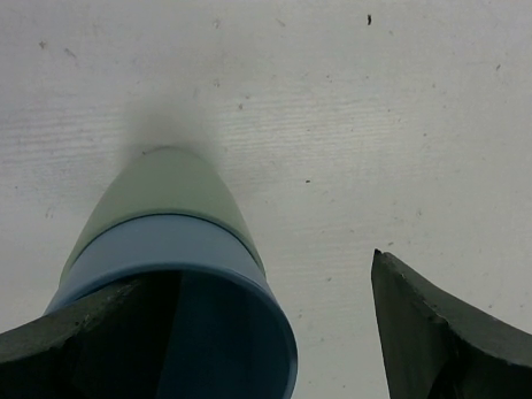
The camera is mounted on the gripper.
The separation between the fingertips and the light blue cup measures 4.5 centimeters.
